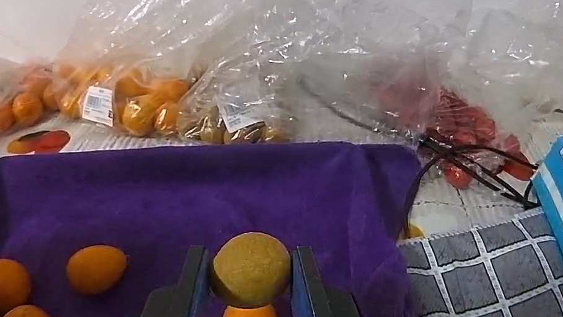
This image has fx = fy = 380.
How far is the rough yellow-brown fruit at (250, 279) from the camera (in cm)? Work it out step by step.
Actual span: about 2.3 cm
Edges: (250, 232), (250, 308)
Span in pixels = 308 - 232 = 76 px
Distance = focal length * actual span / span in pixels = 380 * 2.3 / 76 = 11.5 cm
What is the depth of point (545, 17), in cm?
27.1
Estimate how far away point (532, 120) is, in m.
0.326
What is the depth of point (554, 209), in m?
0.225
